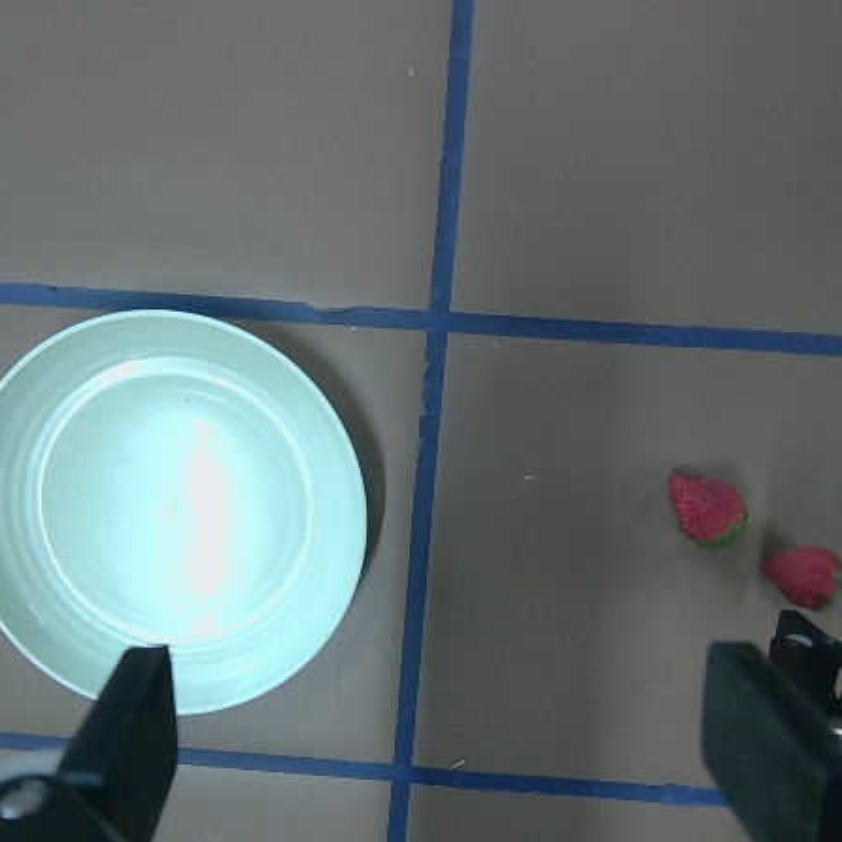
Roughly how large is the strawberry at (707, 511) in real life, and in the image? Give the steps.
Real span: about 3.1 cm
Edge pixels: (707, 480), (707, 546)
Span in the image = 546 - 480 = 66 px
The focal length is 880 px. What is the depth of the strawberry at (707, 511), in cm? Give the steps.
Distance from the camera = focal length * real span / span in the image = 880 * 3.1 / 66 = 41.3 cm
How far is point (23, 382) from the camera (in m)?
0.416
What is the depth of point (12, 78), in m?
0.412
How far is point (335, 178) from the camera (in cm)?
41.3
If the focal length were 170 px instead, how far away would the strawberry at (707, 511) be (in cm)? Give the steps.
Distance from the camera = focal length * real span / span in the image = 170 * 3.1 / 66 = 8.0 cm
